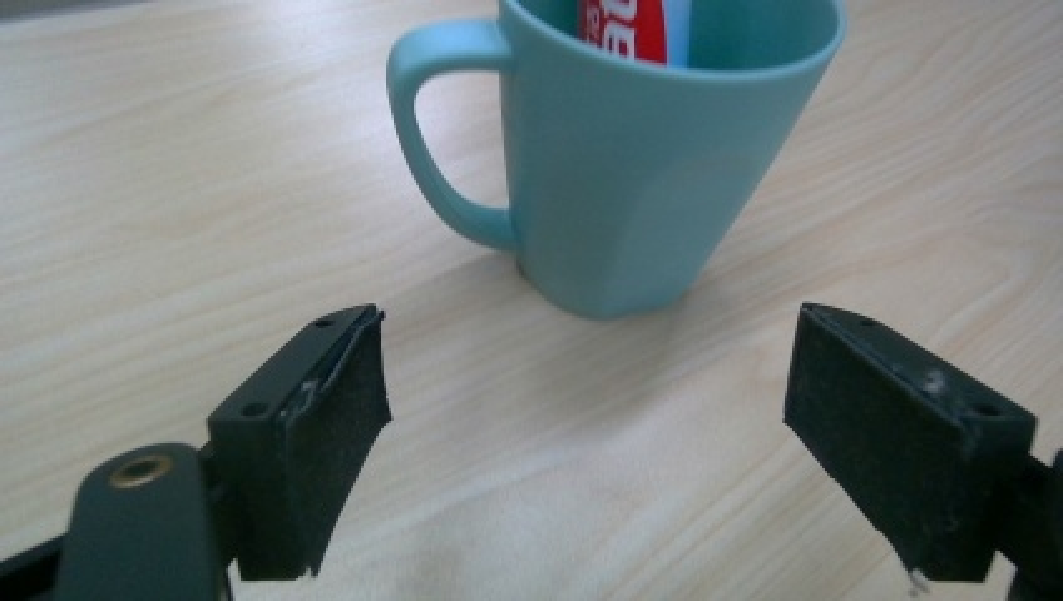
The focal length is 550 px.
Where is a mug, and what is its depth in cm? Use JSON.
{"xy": [653, 161], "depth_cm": 13.0}
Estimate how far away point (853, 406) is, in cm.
8.1
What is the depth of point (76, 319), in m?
0.181
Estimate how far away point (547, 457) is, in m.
0.166
